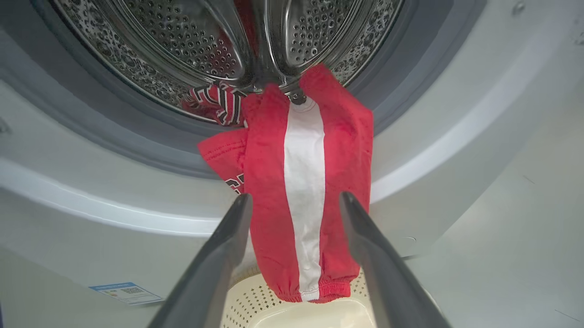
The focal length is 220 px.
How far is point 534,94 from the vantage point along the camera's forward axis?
176 mm

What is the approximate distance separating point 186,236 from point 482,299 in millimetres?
497

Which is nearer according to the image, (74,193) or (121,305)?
(74,193)

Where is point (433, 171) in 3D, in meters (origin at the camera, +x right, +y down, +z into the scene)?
(0.146, 0.014, 0.227)

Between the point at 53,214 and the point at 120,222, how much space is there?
0.172 ft

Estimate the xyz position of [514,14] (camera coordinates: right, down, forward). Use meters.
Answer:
(0.164, -0.105, 0.153)

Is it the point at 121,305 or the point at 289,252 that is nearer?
the point at 289,252

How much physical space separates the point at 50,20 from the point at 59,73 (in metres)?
0.042

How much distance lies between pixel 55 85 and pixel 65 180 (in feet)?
0.297

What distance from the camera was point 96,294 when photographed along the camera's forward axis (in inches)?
11.56

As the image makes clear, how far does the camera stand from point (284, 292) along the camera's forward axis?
0.233 meters

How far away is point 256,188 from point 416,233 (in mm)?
270

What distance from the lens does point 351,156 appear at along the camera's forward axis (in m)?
0.174

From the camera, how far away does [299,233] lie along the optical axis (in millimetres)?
201

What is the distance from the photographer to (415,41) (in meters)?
0.173

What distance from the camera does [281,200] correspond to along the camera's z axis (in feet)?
0.617

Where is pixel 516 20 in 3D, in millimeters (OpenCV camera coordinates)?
(169, -102, 157)

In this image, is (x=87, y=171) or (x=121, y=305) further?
(x=121, y=305)

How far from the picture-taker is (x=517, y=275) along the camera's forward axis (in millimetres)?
396

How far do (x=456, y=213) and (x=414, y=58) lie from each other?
242 millimetres

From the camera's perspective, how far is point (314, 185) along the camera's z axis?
180mm
